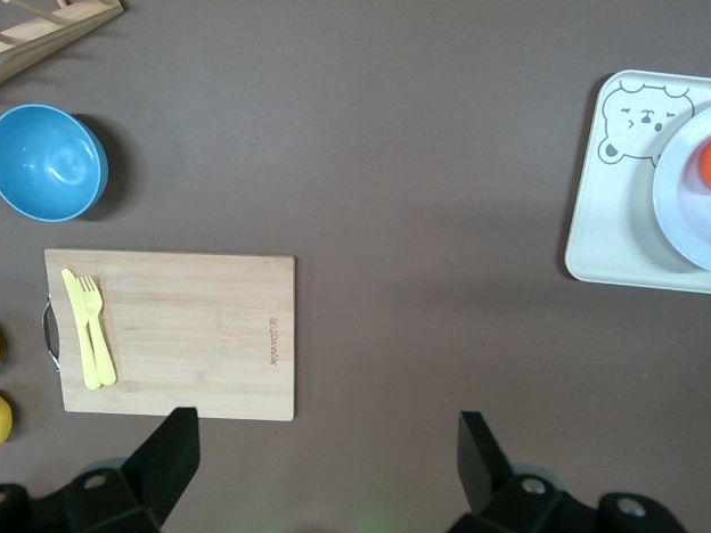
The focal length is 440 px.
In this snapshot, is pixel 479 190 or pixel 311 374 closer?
pixel 479 190

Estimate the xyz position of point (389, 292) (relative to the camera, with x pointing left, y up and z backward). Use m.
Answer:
(-0.046, -0.035, -0.602)

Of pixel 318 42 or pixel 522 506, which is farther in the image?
pixel 318 42

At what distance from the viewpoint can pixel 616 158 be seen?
561mm

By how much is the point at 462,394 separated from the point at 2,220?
67.0 centimetres

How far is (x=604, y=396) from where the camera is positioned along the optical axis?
2.074ft

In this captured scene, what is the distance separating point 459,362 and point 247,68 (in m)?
0.478

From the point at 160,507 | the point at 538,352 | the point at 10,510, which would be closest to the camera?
the point at 10,510

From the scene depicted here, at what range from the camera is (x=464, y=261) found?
592mm

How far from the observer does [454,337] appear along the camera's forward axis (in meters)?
0.615

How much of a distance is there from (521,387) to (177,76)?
0.621 m

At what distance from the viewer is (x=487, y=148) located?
22.10 inches

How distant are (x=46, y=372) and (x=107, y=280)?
180 mm

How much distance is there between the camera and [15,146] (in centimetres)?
52.8

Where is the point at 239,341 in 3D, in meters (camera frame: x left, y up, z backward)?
(0.158, -0.102, -0.605)

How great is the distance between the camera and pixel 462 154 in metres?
0.563

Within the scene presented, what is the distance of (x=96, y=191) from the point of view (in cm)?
52.7

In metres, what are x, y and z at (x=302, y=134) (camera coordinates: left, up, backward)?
(0.067, 0.166, -0.559)

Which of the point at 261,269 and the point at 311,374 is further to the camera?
the point at 311,374

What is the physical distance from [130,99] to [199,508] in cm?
59.8

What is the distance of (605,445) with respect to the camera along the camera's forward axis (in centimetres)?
64.8

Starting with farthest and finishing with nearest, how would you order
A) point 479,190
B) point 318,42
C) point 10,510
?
point 479,190 → point 318,42 → point 10,510

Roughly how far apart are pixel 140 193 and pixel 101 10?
0.692 feet
